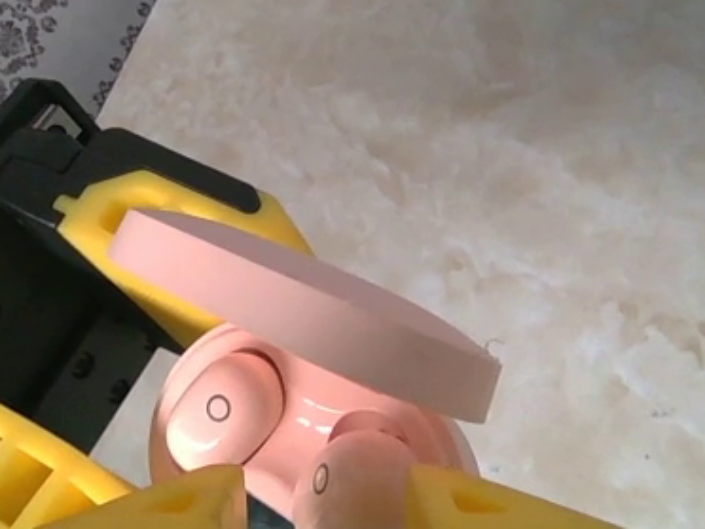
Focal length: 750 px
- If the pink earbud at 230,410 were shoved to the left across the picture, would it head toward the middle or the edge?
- The edge
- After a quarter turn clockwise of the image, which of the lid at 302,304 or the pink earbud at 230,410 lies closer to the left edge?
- The pink earbud
